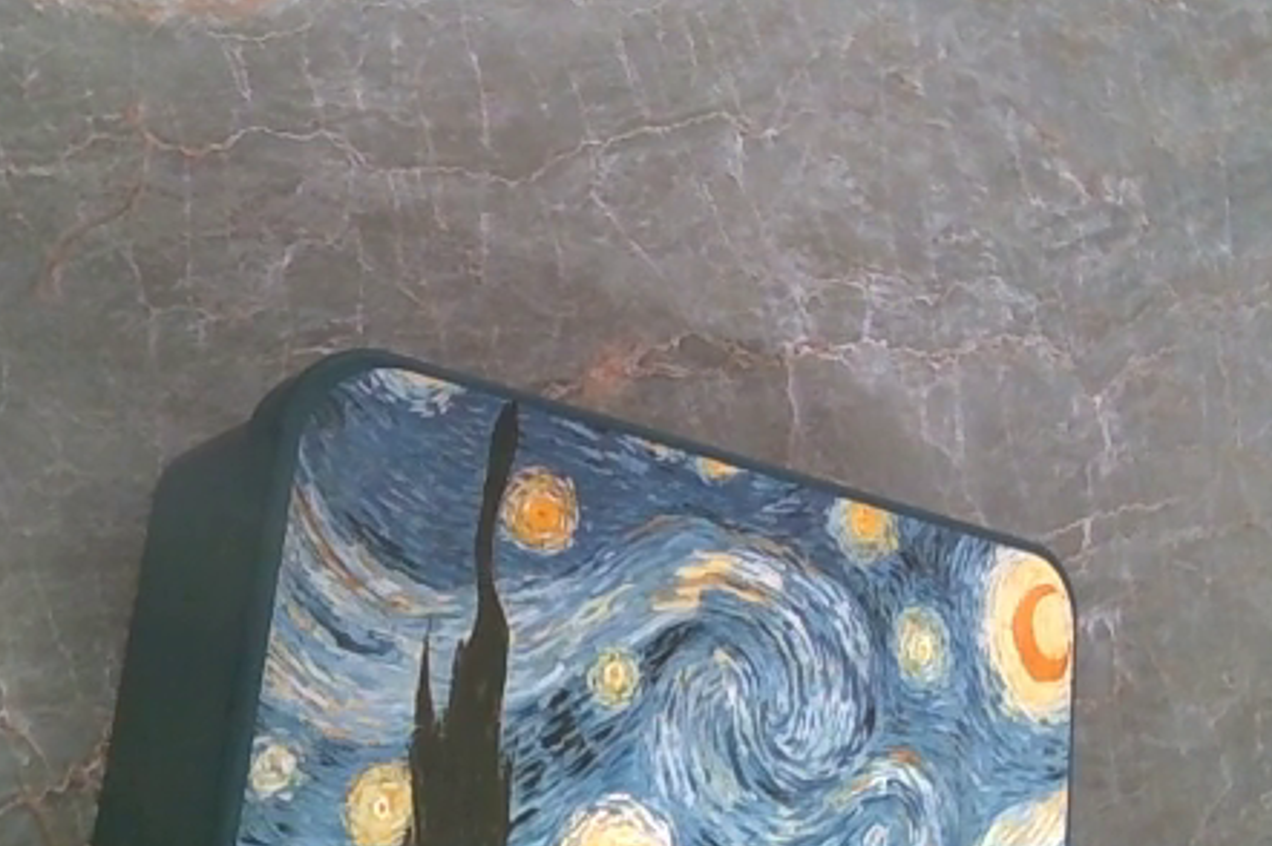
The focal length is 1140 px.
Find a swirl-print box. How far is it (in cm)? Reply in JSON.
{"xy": [582, 824], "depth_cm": 16.3}
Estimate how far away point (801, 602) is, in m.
0.190
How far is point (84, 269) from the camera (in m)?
0.207
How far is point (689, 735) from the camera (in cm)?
17.5
